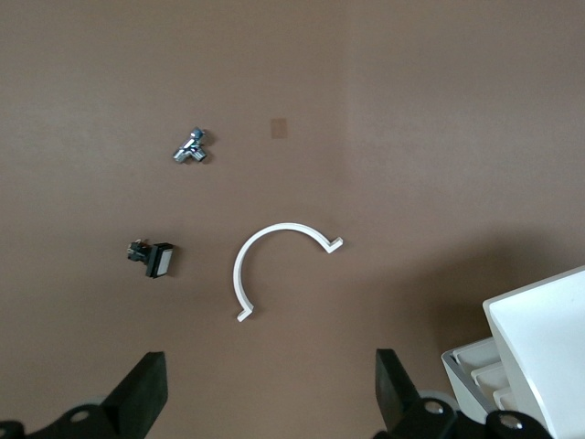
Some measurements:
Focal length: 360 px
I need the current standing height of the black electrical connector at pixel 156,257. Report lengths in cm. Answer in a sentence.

Its top is 3.3 cm up.

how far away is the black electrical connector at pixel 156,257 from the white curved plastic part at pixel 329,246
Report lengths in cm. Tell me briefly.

Around 25.5 cm, point to point.

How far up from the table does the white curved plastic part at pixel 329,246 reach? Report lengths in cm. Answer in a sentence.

It stands 2.1 cm high.

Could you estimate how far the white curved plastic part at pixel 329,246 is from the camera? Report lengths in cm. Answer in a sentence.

The depth is 52.8 cm.

